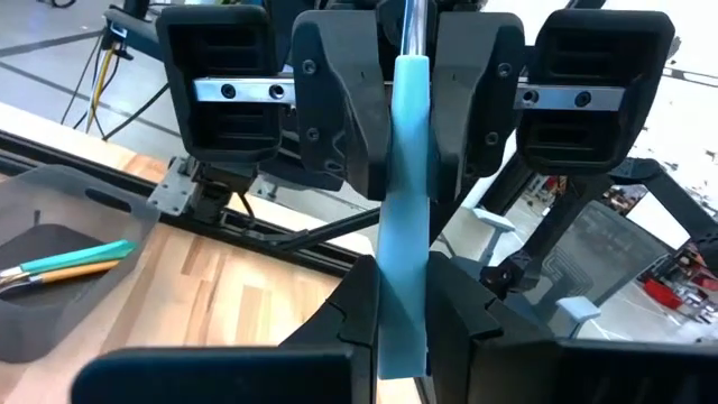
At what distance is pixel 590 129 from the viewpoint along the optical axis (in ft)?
0.509

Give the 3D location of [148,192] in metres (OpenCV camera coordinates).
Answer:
(-0.349, -0.021, 0.590)

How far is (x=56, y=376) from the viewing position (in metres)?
0.326

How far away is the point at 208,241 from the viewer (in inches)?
22.74

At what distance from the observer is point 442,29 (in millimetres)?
118

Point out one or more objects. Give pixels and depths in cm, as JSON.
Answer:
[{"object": "pale blue-handled spoon", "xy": [406, 213], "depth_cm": 9.3}]

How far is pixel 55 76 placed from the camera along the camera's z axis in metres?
2.634

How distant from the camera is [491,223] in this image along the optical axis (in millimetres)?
1899

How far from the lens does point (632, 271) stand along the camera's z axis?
4.996 feet

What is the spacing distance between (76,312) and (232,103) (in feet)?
1.057

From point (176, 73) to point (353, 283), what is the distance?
0.113 meters

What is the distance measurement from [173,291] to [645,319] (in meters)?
5.322

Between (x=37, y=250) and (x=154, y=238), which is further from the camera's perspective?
(x=154, y=238)

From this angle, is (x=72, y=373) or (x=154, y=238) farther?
(x=154, y=238)

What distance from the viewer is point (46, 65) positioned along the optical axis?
2707 mm

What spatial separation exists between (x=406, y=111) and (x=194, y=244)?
1.778 ft

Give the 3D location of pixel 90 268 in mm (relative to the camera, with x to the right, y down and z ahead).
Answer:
(-312, 73, 413)

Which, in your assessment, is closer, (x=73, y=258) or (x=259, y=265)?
(x=73, y=258)
